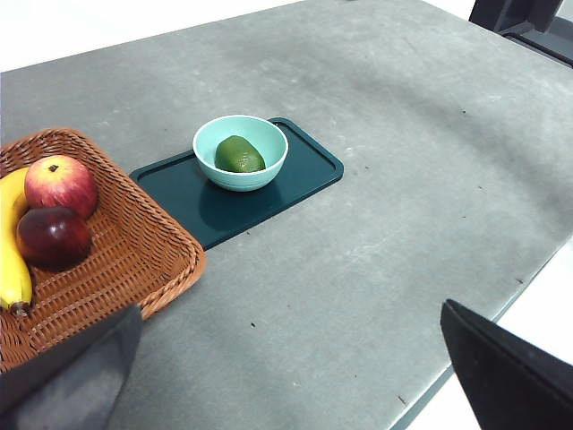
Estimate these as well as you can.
Which way across the photo must the dark-green avocado be dragged so that it reaches the banana? Answer right or left. Answer: left
Tell me if the dark-green avocado is up or down from the banana in this photo. Answer: up
Will the fingertips go beyond the banana if the gripper is pushed forward 50 cm? Reply YES or NO. Answer: YES
